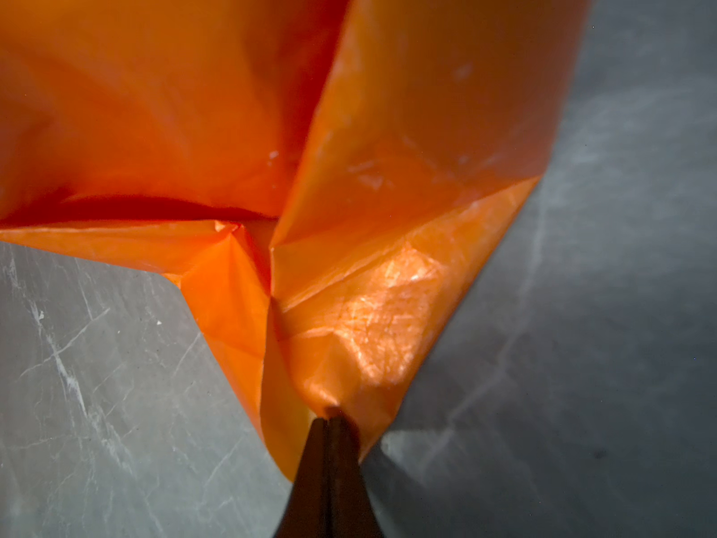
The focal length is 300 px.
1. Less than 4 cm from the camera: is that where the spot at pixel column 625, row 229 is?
no
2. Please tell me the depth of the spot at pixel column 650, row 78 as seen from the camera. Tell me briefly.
That's 7.3 cm.
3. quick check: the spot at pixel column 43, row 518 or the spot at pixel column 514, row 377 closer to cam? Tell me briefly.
The closer one is the spot at pixel column 514, row 377.
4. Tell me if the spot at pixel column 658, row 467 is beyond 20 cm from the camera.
no
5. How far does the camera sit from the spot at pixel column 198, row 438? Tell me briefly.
I'd say 12.6 cm.
